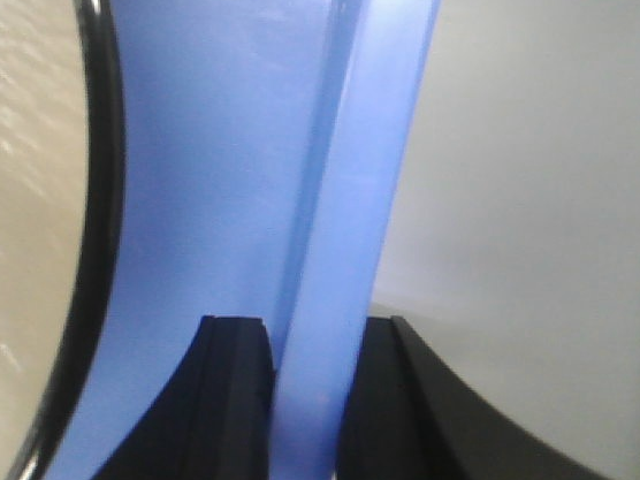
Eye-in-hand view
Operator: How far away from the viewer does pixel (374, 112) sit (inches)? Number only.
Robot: 4.5
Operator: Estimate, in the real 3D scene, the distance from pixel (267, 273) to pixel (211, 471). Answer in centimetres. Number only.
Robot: 10.1
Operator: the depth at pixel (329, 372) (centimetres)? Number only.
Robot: 9.8
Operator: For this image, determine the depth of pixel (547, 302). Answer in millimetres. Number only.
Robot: 1024
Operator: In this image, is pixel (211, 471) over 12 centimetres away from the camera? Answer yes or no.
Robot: No
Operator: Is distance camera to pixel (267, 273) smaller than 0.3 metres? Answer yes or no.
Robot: Yes
